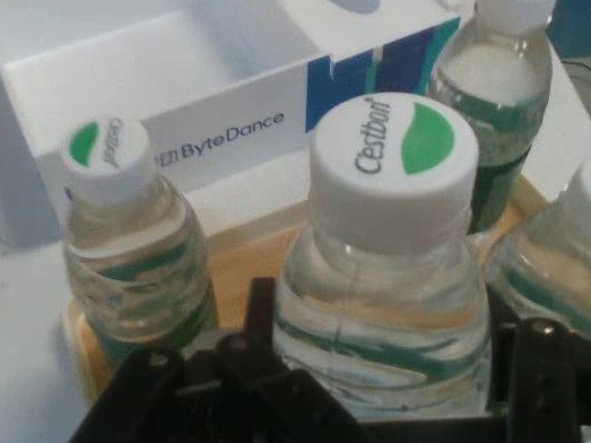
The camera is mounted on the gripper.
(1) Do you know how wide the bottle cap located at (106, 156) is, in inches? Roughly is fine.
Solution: My estimate is 1 inch.
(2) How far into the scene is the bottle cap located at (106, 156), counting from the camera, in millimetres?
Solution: The camera is 238 millimetres from the bottle cap located at (106, 156).
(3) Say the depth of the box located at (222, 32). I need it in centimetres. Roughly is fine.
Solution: The camera is 58 centimetres from the box located at (222, 32).
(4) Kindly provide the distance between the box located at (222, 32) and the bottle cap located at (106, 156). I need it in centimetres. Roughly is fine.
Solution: Around 36 centimetres.
